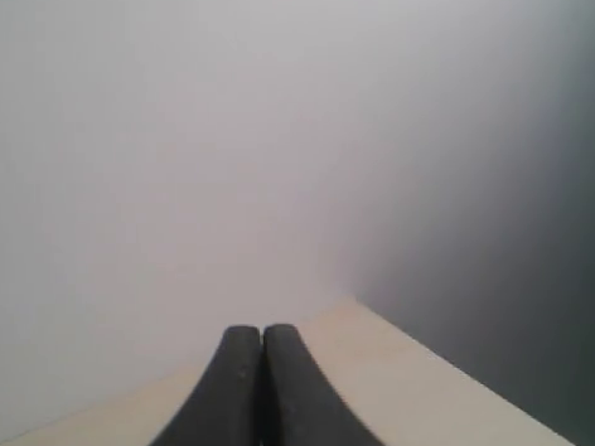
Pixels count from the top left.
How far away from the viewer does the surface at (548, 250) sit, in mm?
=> Close to 1036 millimeters.
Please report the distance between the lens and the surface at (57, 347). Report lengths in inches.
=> That's 28.1 inches.
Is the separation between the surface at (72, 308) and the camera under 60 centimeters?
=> no
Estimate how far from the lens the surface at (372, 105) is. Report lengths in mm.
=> It's roughly 799 millimeters from the lens.
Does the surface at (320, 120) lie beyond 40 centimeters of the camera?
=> yes
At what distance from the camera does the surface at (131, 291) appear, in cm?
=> Looks like 73.4 centimeters.
